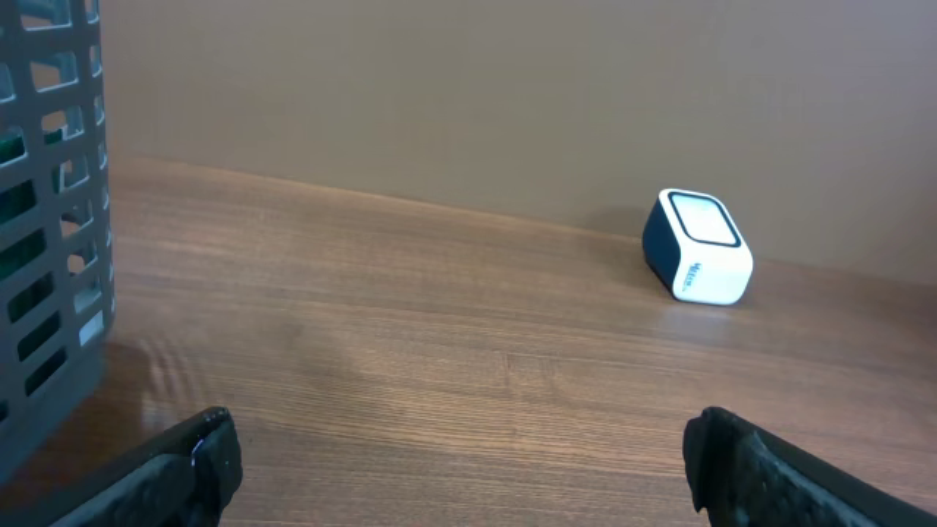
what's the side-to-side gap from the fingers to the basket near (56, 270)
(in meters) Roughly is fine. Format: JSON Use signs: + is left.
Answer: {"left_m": 0.19}
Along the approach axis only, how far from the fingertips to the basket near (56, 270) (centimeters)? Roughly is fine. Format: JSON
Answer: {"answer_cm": 12}
